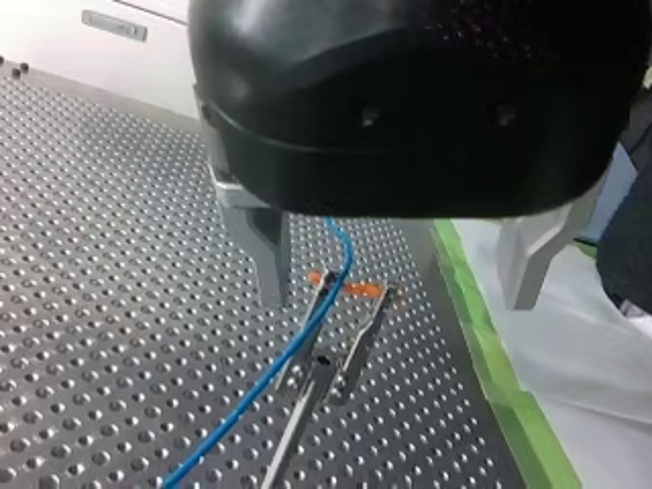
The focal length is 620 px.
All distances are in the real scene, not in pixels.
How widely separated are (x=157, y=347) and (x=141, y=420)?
0.224 ft

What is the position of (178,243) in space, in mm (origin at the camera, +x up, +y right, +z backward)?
(1, -130, -550)

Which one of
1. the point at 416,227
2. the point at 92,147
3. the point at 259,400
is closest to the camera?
the point at 259,400

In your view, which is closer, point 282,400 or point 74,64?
point 282,400

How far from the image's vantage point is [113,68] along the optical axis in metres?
1.162

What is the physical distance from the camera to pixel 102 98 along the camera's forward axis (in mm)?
800

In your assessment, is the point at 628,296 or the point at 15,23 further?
the point at 15,23

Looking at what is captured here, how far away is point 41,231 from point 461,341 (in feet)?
1.200

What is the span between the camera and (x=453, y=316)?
0.598 meters

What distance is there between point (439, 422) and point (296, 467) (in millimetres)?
131

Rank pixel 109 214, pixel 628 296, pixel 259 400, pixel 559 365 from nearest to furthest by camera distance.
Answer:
pixel 259 400 → pixel 109 214 → pixel 559 365 → pixel 628 296

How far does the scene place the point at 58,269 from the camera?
0.460m

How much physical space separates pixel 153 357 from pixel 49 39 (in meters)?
0.834

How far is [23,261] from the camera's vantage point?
17.93 inches

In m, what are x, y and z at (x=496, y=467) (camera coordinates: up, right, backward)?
(-0.155, 0.118, -0.423)

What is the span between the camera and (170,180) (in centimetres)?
65.5

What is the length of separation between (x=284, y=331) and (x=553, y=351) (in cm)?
29.7

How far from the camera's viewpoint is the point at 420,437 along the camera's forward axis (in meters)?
0.428

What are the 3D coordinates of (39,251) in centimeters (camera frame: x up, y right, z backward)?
(-0.6, -21.2, -47.1)

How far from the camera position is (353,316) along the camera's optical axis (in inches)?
21.16

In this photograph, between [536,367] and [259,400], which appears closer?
[259,400]

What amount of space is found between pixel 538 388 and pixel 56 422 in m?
0.386

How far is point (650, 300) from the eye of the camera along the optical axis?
82.5cm
